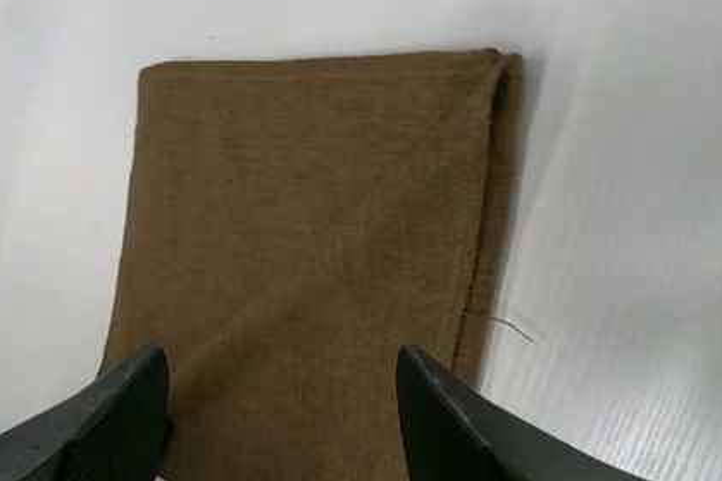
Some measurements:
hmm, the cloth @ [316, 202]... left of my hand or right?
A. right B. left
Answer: A.
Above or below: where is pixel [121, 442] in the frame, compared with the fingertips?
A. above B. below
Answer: B.
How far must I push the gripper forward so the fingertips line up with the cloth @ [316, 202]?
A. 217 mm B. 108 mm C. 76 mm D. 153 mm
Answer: D.
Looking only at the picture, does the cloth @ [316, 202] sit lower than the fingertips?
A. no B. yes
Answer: A.
